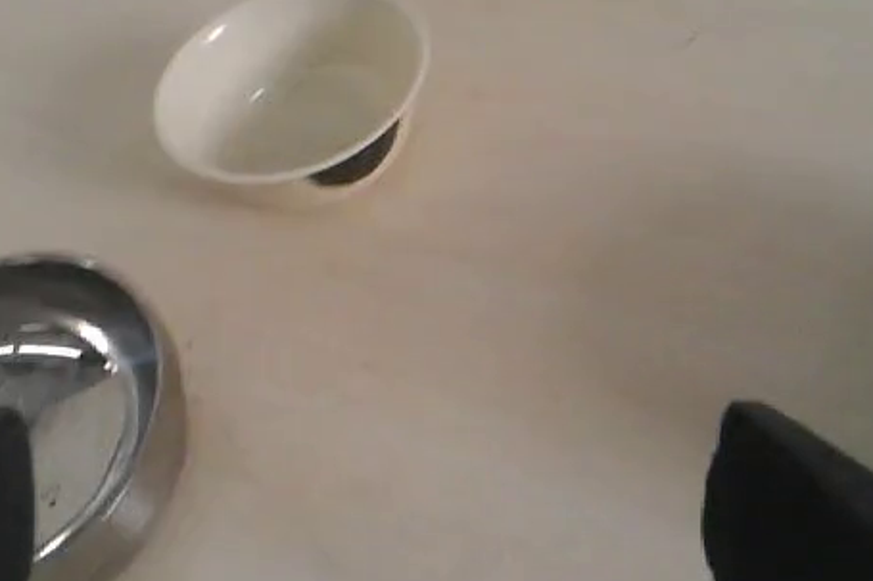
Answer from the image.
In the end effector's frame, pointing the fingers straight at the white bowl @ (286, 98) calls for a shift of 40 mm left and 37 mm down.
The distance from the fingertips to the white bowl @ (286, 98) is 369 mm.
